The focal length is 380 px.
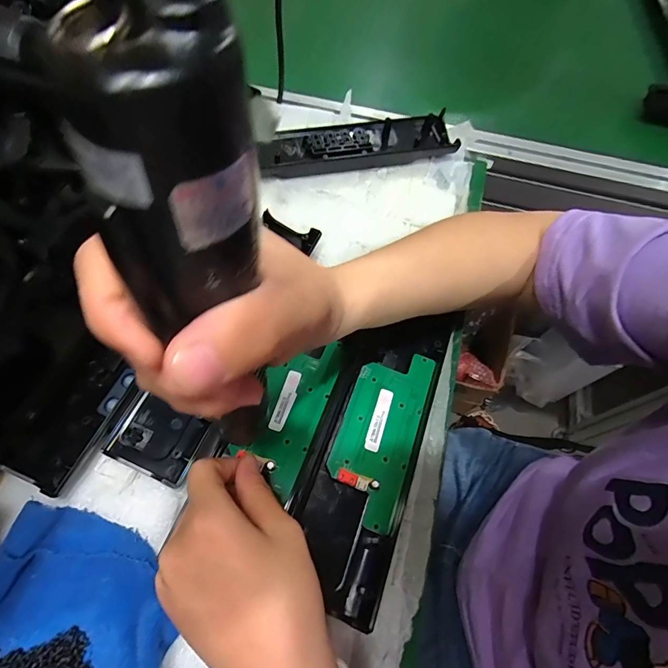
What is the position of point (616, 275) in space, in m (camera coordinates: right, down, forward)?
(0.173, -0.035, 0.254)

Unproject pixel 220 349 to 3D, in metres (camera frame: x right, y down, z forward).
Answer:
(-0.032, 0.005, 0.105)

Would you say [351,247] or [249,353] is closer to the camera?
[249,353]

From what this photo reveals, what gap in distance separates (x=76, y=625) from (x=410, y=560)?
0.695 ft

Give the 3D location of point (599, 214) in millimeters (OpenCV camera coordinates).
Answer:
(182, -81, 288)

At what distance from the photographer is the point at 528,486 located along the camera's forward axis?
0.403 metres

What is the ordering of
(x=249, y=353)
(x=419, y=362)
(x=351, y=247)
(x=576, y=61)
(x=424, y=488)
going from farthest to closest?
1. (x=576, y=61)
2. (x=351, y=247)
3. (x=419, y=362)
4. (x=424, y=488)
5. (x=249, y=353)

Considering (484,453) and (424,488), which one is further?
(484,453)

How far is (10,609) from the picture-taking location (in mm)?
209

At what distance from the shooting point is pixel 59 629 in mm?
207

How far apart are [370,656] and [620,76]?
33.58 inches

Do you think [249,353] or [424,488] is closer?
[249,353]

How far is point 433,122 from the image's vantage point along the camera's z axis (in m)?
0.470

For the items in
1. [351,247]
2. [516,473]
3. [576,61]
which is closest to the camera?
[351,247]

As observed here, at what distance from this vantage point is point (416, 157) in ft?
1.428

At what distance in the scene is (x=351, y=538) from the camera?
0.251 meters

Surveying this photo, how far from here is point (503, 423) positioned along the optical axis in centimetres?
118.7

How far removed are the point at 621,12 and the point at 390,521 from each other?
0.939 meters

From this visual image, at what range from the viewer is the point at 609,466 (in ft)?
0.898

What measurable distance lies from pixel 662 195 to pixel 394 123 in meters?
0.306

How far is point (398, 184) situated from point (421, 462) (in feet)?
0.952

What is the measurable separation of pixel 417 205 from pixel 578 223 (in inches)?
6.28

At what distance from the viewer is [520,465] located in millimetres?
454
